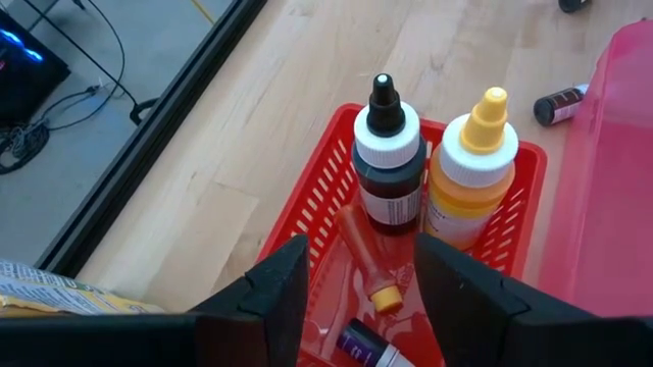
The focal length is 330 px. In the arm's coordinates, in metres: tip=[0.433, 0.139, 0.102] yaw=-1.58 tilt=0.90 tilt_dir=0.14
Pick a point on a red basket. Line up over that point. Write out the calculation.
Red basket: pixel (327, 189)
Where the gripper would land: (377, 298)
Gap right in the picture: about -0.024 m
Gap up in the picture: about 0.060 m
Picture right, in the arm's axes = (cos(yaw), sin(yaw)) = (cos(-1.58), sin(-1.58)) = (-0.009, -1.000)
Picture up, in the arm's axes = (-sin(yaw), cos(yaw)) = (1.000, -0.009)
Move = gap right * picture right + gap up * picture up = -0.024 * (-0.009, -1.000) + 0.060 * (1.000, -0.009) = (0.060, 0.023) m
Goal = tip + move = (0.433, 0.139) + (0.060, 0.023) = (0.493, 0.162) m
Length of the move = sqrt(0.060^2 + 0.023^2) = 0.064 m
Lined up already (within 0.02 m)? 0.064 >= 0.02, so no
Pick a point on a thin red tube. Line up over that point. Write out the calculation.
Thin red tube: pixel (366, 258)
Where the gripper would land: (377, 298)
Gap right in the picture: about -0.004 m
Gap up in the picture: about 0.022 m
Picture right, in the arm's axes = (cos(yaw), sin(yaw)) = (cos(-1.58), sin(-1.58)) = (-0.009, -1.000)
Picture up, in the arm's axes = (-sin(yaw), cos(yaw)) = (1.000, -0.009)
Move = gap right * picture right + gap up * picture up = -0.004 * (-0.009, -1.000) + 0.022 * (1.000, -0.009) = (0.022, 0.004) m
Goal = tip + move = (0.433, 0.139) + (0.022, 0.004) = (0.455, 0.143) m
Length of the move = sqrt(0.022^2 + 0.004^2) = 0.022 m
Lined up already (within 0.02 m)? 0.022 >= 0.02, so no
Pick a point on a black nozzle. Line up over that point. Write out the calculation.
Black nozzle: pixel (386, 112)
Where the gripper would land: (377, 298)
Gap right in the picture: about 0.014 m
Gap up in the picture: about 0.046 m
Picture right, in the arm's axes = (cos(yaw), sin(yaw)) = (cos(-1.58), sin(-1.58)) = (-0.009, -1.000)
Picture up, in the arm's axes = (-sin(yaw), cos(yaw)) = (1.000, -0.009)
Move = gap right * picture right + gap up * picture up = 0.014 * (-0.009, -1.000) + 0.046 * (1.000, -0.009) = (0.046, -0.014) m
Goal = tip + move = (0.433, 0.139) + (0.046, -0.014) = (0.479, 0.125) m
Length of the move = sqrt(0.046^2 + (-0.014)^2) = 0.048 m
Lined up already (within 0.02 m)? 0.048 >= 0.02, so no
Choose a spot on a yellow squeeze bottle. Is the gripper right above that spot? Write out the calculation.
Yellow squeeze bottle: pixel (471, 168)
Where the gripper would land: (377, 298)
Gap right in the picture: about 0.042 m
Gap up in the picture: about 0.025 m
Picture right, in the arm's axes = (cos(yaw), sin(yaw)) = (cos(-1.58), sin(-1.58)) = (-0.009, -1.000)
Picture up, in the arm's axes = (-sin(yaw), cos(yaw)) = (1.000, -0.009)
Move = gap right * picture right + gap up * picture up = 0.042 * (-0.009, -1.000) + 0.025 * (1.000, -0.009) = (0.025, -0.042) m
Goal = tip + move = (0.433, 0.139) + (0.025, -0.042) = (0.458, 0.097) m
Length of the move = sqrt(0.025^2 + (-0.042)^2) = 0.049 m
Lined up (within 0.02 m)? 0.049 >= 0.02, so no
